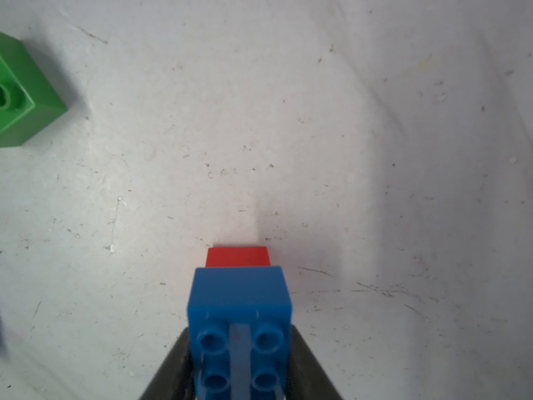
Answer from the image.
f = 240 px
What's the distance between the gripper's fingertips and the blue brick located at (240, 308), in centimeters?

approximately 3cm

